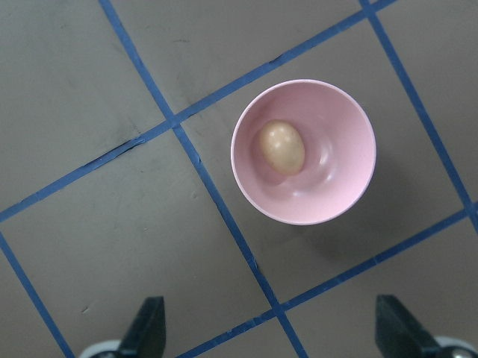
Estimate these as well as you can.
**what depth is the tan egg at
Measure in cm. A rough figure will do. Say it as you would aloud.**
Thirty-four centimetres.

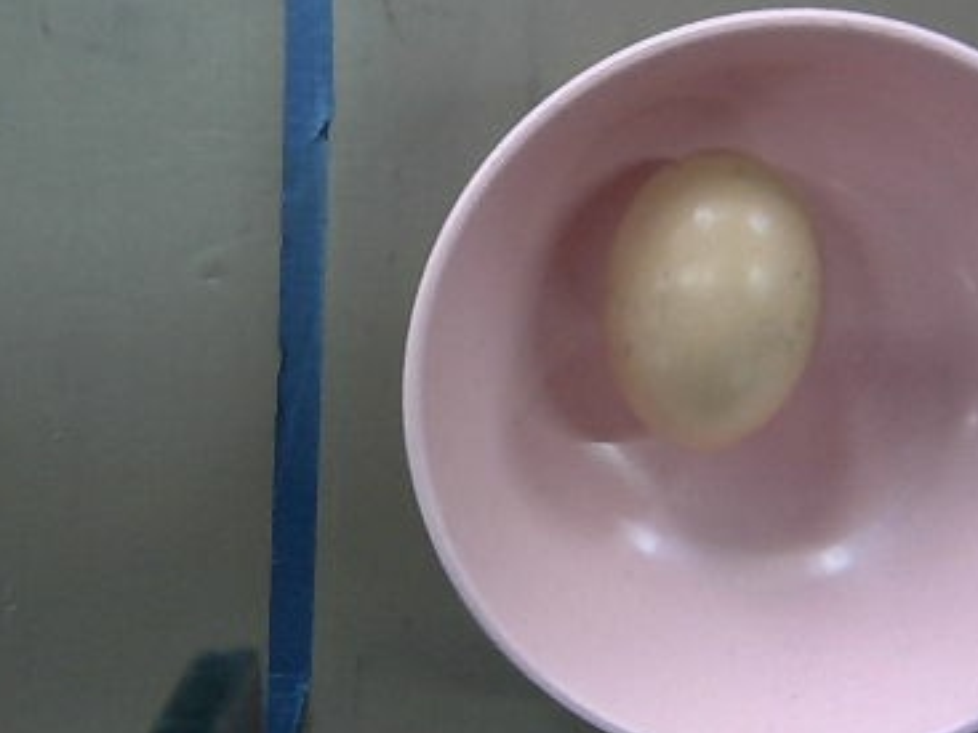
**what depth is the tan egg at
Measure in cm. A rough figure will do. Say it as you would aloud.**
Twenty-three centimetres.

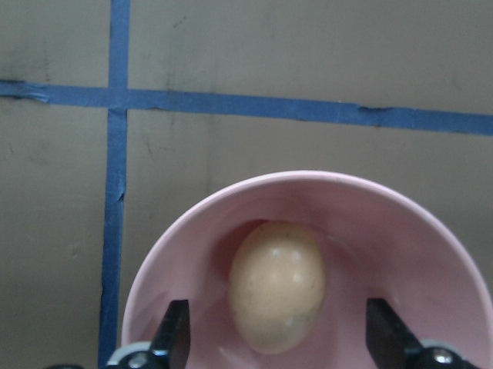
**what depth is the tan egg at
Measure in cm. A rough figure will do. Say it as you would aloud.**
Fifteen centimetres.

